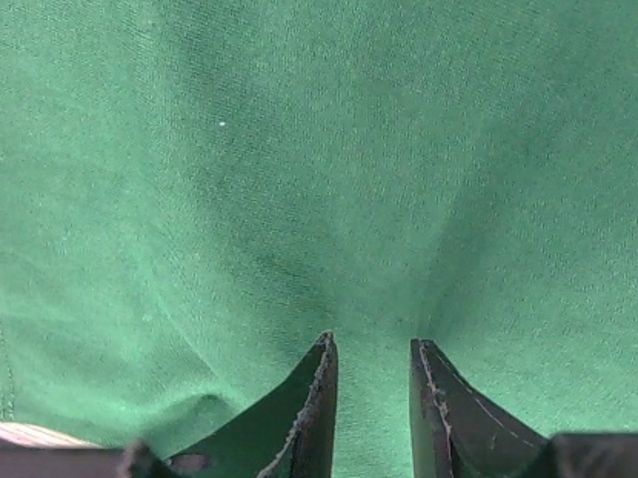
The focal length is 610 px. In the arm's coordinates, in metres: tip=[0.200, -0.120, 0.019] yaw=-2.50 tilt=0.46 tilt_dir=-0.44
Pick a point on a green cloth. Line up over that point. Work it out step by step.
Green cloth: at (564, 142)
Spot straight below the gripper: (383, 334)
Error right in the image ≈ 0.039 m
Error up in the image ≈ 0.052 m
Image right, in the arm's axes = (cos(yaw), sin(yaw)) = (cos(-2.50), sin(-2.50)) = (-0.801, -0.598)
Image up, in the arm's axes = (-sin(yaw), cos(yaw)) = (0.598, -0.801)
Move = error right * image right + error up * image up = 0.039 * (-0.801, -0.598) + 0.052 * (0.598, -0.801) = (0.000, -0.065) m
New position = tip + move = (0.200, -0.120) + (0.000, -0.065) = (0.200, -0.185) m
Distance to move = sqrt(0.000^2 + (-0.065)^2) = 0.065 m
Lined up before moving (within 0.02 m)? 0.065 >= 0.02, so no
